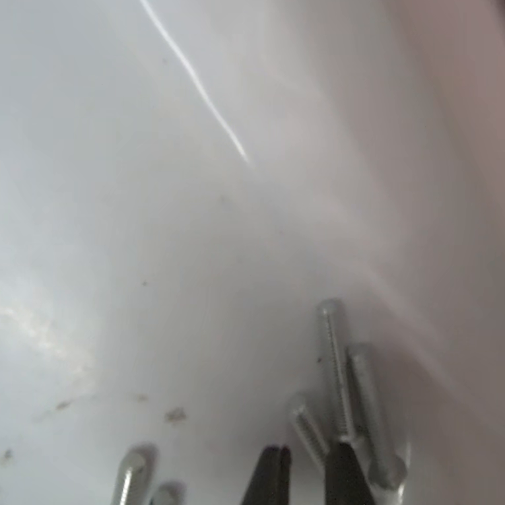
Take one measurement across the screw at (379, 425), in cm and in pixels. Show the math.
Physical size ~ 3.5 cm
Edges: (365, 343), (390, 489)
Size in the image = sqrt((390 - 365)**2 + (489 - 343)**2) = 148 px
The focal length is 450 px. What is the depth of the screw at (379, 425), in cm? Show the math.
Distance = focal length * physical size / size in the image = 450 * 3.5 / 148 = 10.6 cm
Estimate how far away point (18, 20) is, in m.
0.07
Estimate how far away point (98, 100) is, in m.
0.08
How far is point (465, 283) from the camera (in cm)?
10.7
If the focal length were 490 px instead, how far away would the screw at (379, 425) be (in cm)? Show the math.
Distance = focal length * physical size / size in the image = 490 * 3.5 / 148 = 11.6 cm
